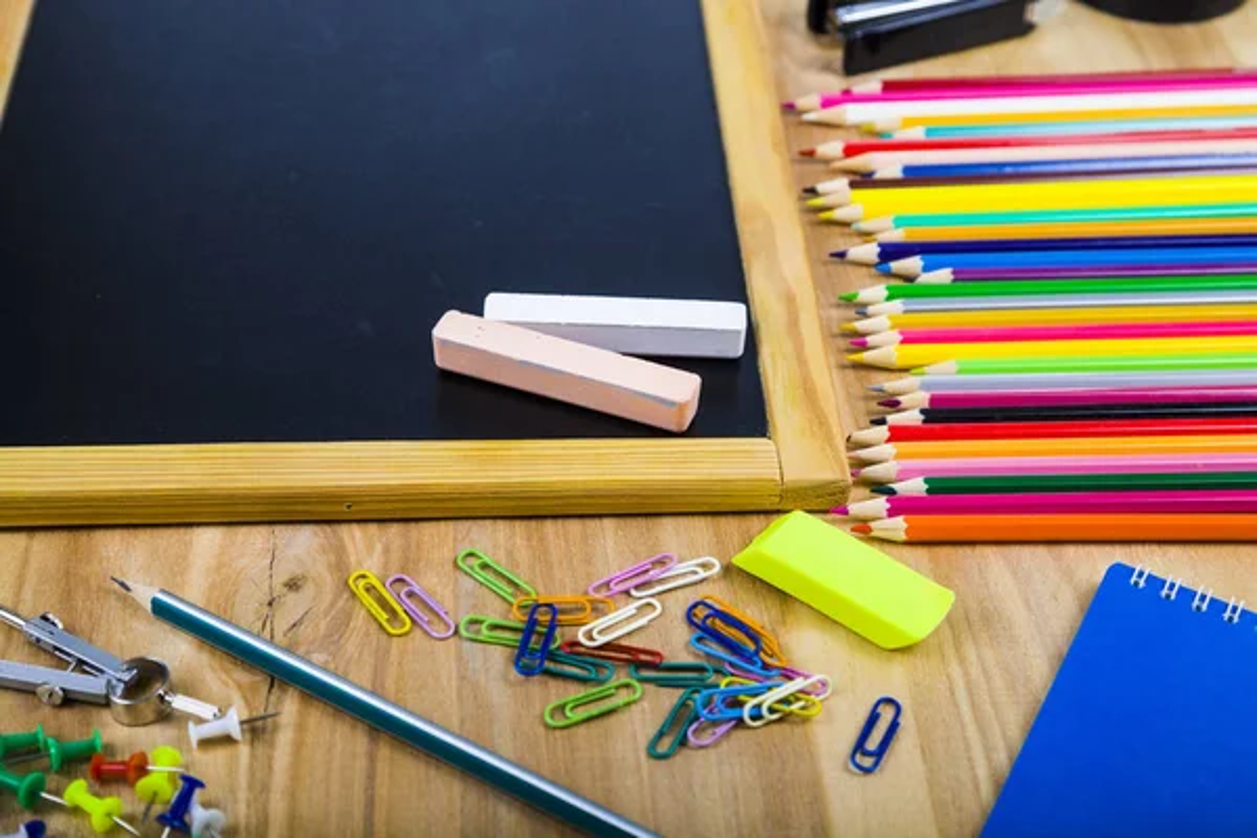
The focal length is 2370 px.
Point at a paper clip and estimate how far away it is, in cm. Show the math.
Position in the image: (614, 652)
Opposite edges: (560, 646), (663, 658)
Size in pixels = sqrt((663 - 560)^2 + (658 - 646)^2) = 104 px
Physical size: about 2.5 cm
Distance from the camera = focal length * physical size / size in pixels = 2370 * 2.5 / 104 = 57.0 cm
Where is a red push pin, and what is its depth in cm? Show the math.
Position in the image: (122, 767)
Opposite edges: (89, 769), (181, 769)
Size in pixels = 181 - 89 = 92 px
Physical size: about 2.1 cm
Distance from the camera = focal length * physical size / size in pixels = 2370 * 2.1 / 92 = 54.1 cm
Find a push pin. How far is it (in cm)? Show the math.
Position in the image: (223, 728)
Opposite edges: (189, 736), (277, 713)
Size in pixels = sqrt((277 - 189)^2 + (736 - 713)^2) = 91 px
Physical size: about 2.1 cm
Distance from the camera = focal length * physical size / size in pixels = 2370 * 2.1 / 91 = 54.7 cm
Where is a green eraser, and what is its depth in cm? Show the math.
Position in the image: (847, 581)
Opposite edges: (755, 539), (941, 621)
Size in pixels = sqrt((941 - 755)^2 + (621 - 539)^2) = 203 px
Physical size: about 5.1 cm
Distance from the camera = focal length * physical size / size in pixels = 2370 * 5.1 / 203 = 59.5 cm
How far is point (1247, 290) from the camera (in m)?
0.665
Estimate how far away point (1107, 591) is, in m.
0.593
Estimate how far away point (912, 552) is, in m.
0.605
